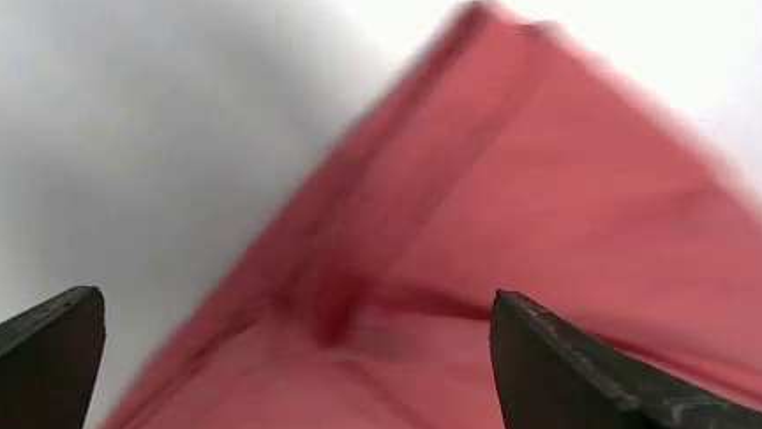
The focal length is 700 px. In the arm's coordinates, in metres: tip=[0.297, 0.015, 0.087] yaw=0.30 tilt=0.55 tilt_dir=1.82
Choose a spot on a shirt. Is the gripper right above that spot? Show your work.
Shirt: pixel (447, 389)
Where the gripper would land: (297, 198)
Gap right in the image ≈ 0.053 m
Gap up in the image ≈ -0.072 m
Image right, in the arm's axes = (cos(yaw), sin(yaw)) = (cos(0.30), sin(0.30)) = (0.955, 0.296)
Image up, in the arm's axes = (-sin(yaw), cos(yaw)) = (-0.296, 0.955)
Move = gap right × image right + gap up × image up = 0.053 × (0.955, 0.296) + (-0.072) × (-0.296, 0.955) = (0.072, -0.053) m
New position = tip + move = (0.297, 0.015) + (0.072, -0.053) = (0.369, -0.038) m
Distance to move = √(0.072² + (-0.053)²) = 0.089 m
Lined up (within 0.02 m)? 0.089 ≥ 0.02, so no
